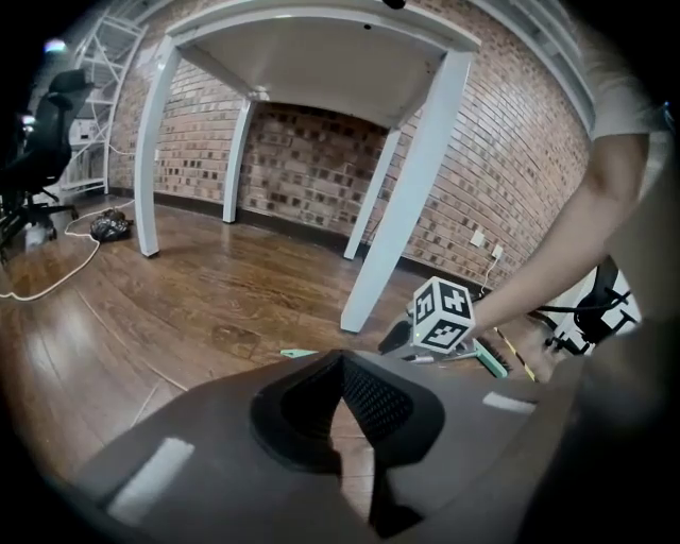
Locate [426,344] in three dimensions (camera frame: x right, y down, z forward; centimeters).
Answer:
(12.4, 10.4, 20.0)

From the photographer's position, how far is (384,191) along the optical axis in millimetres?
777

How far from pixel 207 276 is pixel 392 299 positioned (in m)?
0.665

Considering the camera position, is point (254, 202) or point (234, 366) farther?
point (254, 202)

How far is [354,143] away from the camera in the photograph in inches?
26.48

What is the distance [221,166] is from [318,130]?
0.591m

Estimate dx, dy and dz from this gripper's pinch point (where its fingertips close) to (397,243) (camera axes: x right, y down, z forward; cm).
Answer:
(10.3, -10.6, 18.1)

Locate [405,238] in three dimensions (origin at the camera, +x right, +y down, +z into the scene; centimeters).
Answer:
(12.4, -6.2, 28.5)

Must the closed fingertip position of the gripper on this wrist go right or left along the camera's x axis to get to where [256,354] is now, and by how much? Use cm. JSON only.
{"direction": "left", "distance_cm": 17.4}

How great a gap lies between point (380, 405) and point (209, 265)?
2.002 ft

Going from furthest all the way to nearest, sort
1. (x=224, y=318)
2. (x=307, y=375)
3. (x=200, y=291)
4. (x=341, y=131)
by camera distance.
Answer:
(x=341, y=131) → (x=200, y=291) → (x=224, y=318) → (x=307, y=375)

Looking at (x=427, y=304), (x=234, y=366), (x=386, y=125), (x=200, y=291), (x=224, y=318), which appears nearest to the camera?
(x=427, y=304)

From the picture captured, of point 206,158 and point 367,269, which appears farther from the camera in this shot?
point 206,158

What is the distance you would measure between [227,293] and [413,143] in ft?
1.816

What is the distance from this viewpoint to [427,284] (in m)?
0.226

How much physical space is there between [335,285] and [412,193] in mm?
416

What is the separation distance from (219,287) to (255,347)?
0.228m

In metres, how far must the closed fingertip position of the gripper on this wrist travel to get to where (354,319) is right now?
0.283

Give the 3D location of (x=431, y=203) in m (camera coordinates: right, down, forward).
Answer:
(0.518, -0.383, 0.787)

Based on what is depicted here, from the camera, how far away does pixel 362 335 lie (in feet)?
1.369

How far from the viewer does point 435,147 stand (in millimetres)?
214

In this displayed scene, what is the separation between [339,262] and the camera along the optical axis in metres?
0.781

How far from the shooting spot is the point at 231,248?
59.4 centimetres

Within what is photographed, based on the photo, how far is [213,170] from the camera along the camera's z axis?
71.4 cm

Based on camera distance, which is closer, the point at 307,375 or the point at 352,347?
the point at 307,375

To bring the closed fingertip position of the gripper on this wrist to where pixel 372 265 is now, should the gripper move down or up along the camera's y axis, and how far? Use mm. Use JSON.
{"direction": "up", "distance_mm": 67}

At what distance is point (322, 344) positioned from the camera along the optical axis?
354 mm
